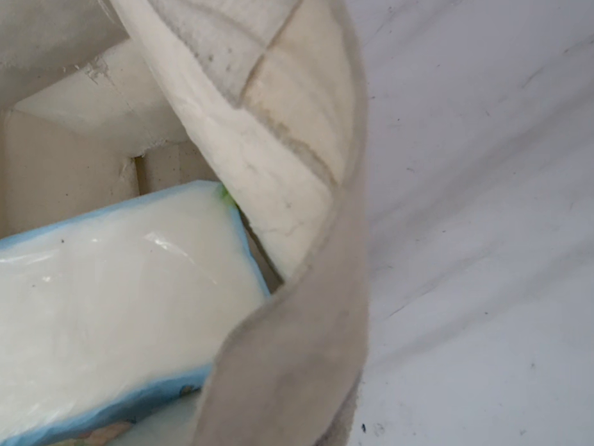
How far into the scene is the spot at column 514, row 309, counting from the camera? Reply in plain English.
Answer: The depth is 11.4 inches.
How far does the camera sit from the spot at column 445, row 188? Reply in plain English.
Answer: Around 12.3 inches.
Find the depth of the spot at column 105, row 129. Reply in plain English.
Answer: Somewhere near 10.3 inches.
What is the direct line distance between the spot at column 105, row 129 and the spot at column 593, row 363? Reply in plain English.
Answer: Close to 12.1 inches.
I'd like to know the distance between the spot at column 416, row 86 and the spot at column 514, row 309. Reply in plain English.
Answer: It's about 5.9 inches.
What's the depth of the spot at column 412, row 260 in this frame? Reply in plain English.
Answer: Its depth is about 11.9 inches.
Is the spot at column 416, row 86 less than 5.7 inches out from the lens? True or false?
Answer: false
